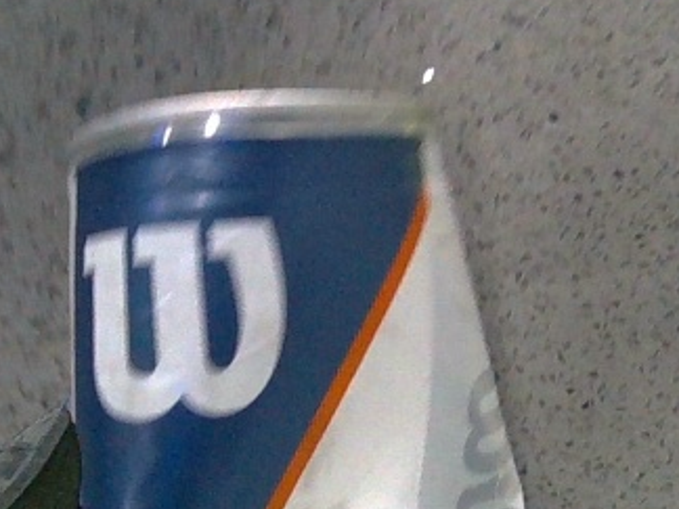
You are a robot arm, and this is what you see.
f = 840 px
Please tell me the depth of the can @ (286, 449) as seen from the camera. Give it in cm. Round it.
It's 13 cm away.
Let me know the depth of the spot at (242, 275). Give it in cm. Round it.
Roughly 13 cm from the viewpoint.
how far away is the spot at (49, 262) from the camera in this shot
Give it in cm. Round it.
Around 18 cm.
What's the distance to the spot at (625, 176) from the camera position? Give it in cm. Round it.
Depth: 22 cm.
Looking at this photo, what's the depth of the spot at (28, 162)? Give it in cm. Round it.
Depth: 18 cm.
How far is the spot at (466, 84) from where the picture was taken? Give it in cm. Round it.
Roughly 21 cm from the viewpoint.
